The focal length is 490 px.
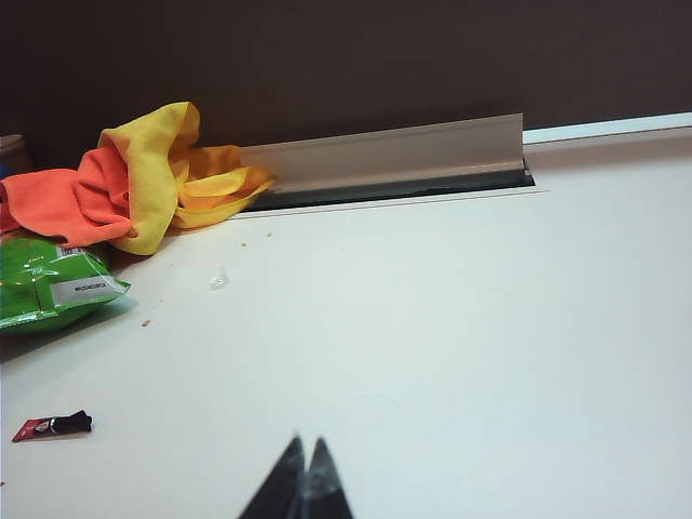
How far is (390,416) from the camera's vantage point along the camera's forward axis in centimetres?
29.3

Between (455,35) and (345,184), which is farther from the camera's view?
(345,184)

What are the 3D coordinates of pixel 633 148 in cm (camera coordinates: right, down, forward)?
(32.8, -13.3, 58.3)

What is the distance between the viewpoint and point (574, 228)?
0.446 m

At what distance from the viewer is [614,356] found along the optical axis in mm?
305

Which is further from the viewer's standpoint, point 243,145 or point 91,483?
point 243,145

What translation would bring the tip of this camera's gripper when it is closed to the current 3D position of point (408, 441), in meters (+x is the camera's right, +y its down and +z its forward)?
(0.039, 0.064, 0.181)

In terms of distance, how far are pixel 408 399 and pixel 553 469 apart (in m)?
0.089

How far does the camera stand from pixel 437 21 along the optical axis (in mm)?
578

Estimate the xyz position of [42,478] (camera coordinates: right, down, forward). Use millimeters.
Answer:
(-188, 131, 295)

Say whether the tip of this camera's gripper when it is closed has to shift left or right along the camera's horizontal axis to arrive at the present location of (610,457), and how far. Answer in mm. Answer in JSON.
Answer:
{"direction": "right", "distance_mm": 137}

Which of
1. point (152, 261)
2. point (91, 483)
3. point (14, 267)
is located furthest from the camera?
point (152, 261)

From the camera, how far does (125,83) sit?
67.0 cm

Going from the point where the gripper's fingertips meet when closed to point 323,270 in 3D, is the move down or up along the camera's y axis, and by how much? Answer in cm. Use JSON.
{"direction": "up", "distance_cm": 2.9}

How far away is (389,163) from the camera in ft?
2.113

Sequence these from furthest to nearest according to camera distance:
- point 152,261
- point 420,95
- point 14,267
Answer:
point 420,95, point 152,261, point 14,267

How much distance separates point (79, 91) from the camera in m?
0.686

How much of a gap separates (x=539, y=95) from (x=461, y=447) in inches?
19.15

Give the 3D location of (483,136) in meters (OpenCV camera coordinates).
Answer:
(0.159, -0.154, 0.610)

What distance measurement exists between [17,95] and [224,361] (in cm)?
59.9

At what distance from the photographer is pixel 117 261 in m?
0.547

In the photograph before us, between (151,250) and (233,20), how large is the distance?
11.88 inches

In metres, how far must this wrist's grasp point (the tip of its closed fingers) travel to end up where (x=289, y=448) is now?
0.205

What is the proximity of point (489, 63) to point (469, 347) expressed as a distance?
0.404 meters

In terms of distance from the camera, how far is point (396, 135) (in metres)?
0.626

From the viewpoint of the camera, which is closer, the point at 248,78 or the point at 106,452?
the point at 106,452

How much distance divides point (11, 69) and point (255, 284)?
0.534m
